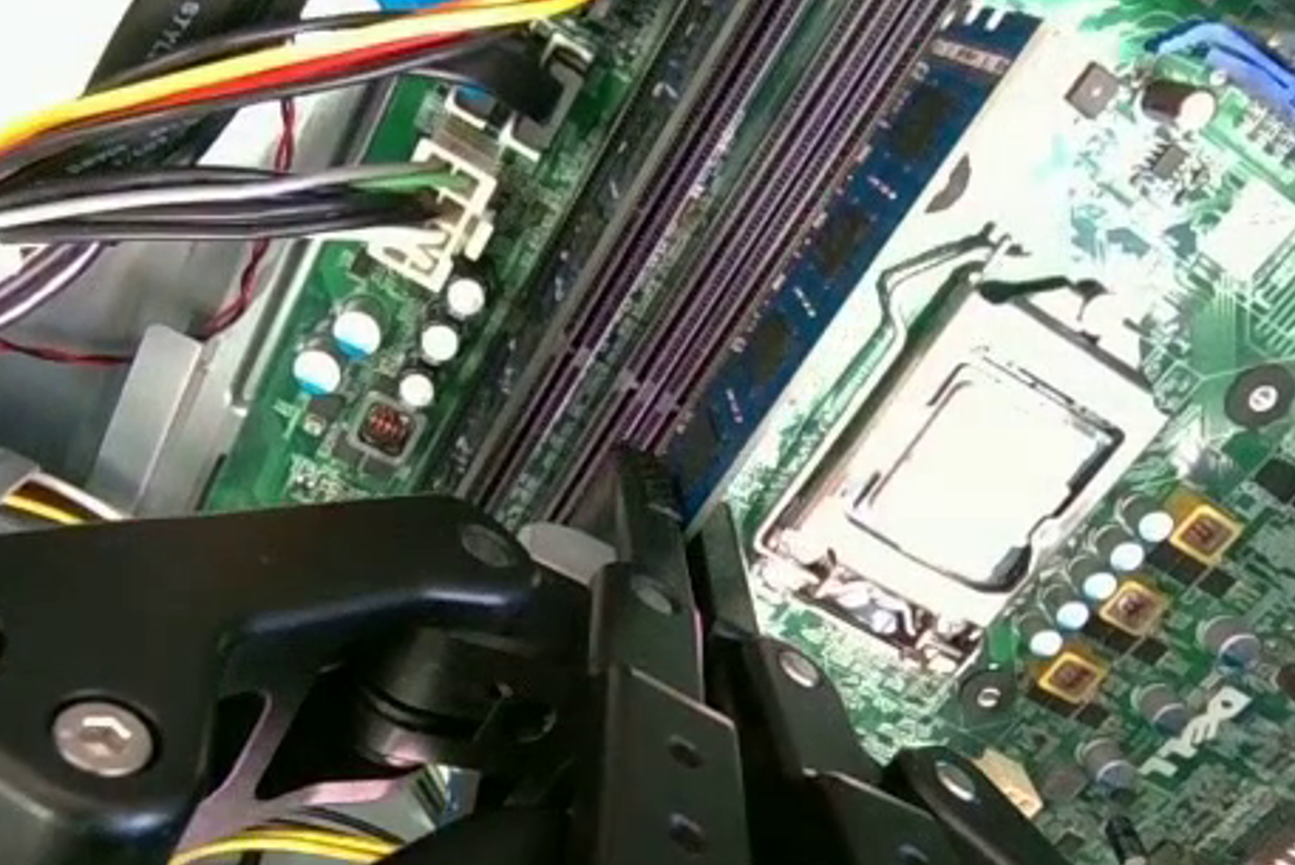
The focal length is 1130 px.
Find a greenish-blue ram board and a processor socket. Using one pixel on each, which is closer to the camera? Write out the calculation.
Greenish-blue ram board: at (874, 228), depth ≈ 15.3 cm
Processor socket: at (979, 472), depth ≈ 19.9 cm
Compare the depths: 15.3 < 19.9
Answer: greenish-blue ram board
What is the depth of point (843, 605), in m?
0.216
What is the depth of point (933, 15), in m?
0.163
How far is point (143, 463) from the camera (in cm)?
20.6
